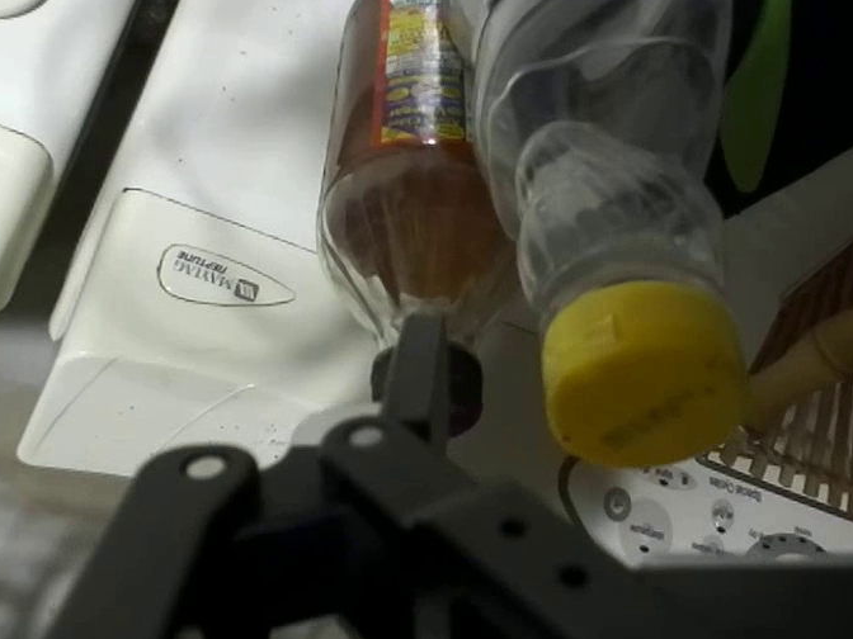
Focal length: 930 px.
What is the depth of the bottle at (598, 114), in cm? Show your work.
True size ≈ 5.6 cm
Endpoints: (474, 134), (718, 96)
Size in the image = √((718 − 474)² + (134 − 96)²) = 247 px
Depth = focal length × true size / size in the image = 930 × 5.6 / 247 = 21.1 cm
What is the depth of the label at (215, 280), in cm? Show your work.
True size ≈ 6.4 cm
Endpoints: (158, 265), (291, 300)
Size in the image = √((291 − 158)² + (300 − 265)²) = 138 px
Depth = focal length × true size / size in the image = 930 × 6.4 / 138 = 43.1 cm
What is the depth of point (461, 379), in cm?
24.5
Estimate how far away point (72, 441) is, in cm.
45.7
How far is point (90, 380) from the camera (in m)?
0.423
